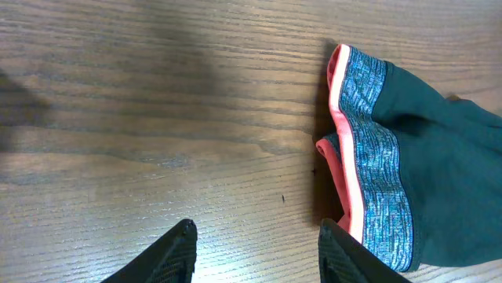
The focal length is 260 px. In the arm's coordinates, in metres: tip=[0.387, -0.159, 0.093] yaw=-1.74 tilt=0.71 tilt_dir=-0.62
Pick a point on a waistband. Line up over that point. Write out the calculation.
Waistband: at (376, 158)
Spot straight below the gripper: (202, 208)
Gap right in the picture ≈ 0.122 m
Gap up in the picture ≈ 0.038 m
Picture right, in the arm's axes = (cos(yaw), sin(yaw)) = (cos(-1.74), sin(-1.74)) = (-0.168, -0.986)
Picture up, in the arm's axes = (-sin(yaw), cos(yaw)) = (0.986, -0.168)
Move = gap right × picture right + gap up × picture up = 0.122 × (-0.168, -0.986) + 0.038 × (0.986, -0.168) = (0.017, -0.127) m
Target = tip + move = (0.387, -0.159) + (0.017, -0.127) = (0.404, -0.286) m
Distance to move = √(0.017² + (-0.127)²) = 0.128 m
Lined up before moving (within 0.02 m)? 0.128 ≥ 0.02, so no
